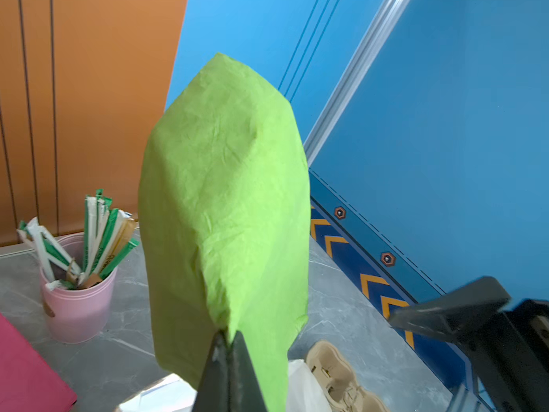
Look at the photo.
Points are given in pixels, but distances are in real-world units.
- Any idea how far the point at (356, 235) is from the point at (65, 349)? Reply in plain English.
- Approximately 848 millimeters.
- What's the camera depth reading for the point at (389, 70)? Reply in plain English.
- Approximately 827 millimeters.
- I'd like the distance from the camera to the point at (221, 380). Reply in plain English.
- Roughly 71 millimeters from the viewpoint.
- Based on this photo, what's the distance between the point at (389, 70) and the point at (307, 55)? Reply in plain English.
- The distance is about 268 millimeters.
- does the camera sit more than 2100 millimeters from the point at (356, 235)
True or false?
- False.
